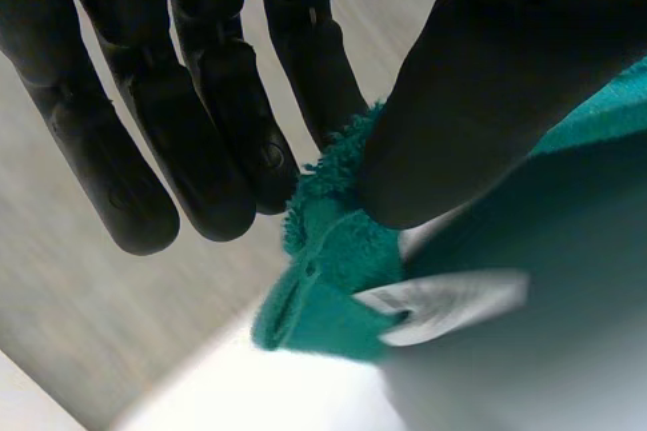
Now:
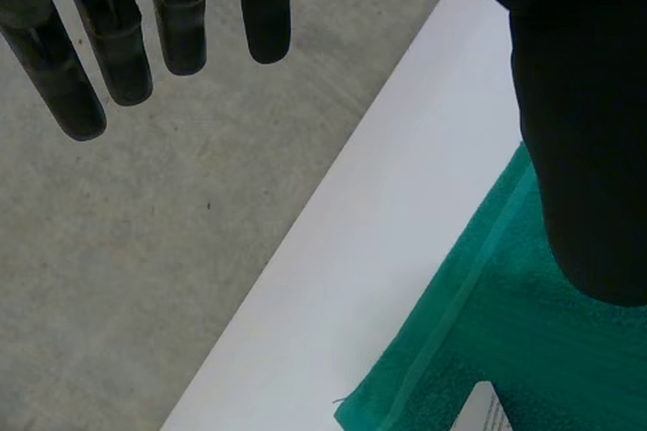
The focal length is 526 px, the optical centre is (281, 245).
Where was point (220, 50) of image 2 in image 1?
[362, 83]
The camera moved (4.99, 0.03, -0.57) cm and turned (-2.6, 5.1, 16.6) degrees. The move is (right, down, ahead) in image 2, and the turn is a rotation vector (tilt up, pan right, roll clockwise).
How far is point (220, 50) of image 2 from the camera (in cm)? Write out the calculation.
Same point in image 1: (362, 83)
Lens distortion: small
Without the rotation = (362, 83) rotated by (2.6, -5.1, -16.6) degrees = (263, 48)
Parallax in x = 263 - 220 = 43 px
Pixels from centre = 263 - 281 = -18 px
Depth = (focal length · move right - pixels from centre · move ahead) / parallax = (526 · 4.99 - (-18) · (-0.57)) / 43 = (2624.74 - 10.26) / 43 = 2614.48 / 43 = 60.8 cm
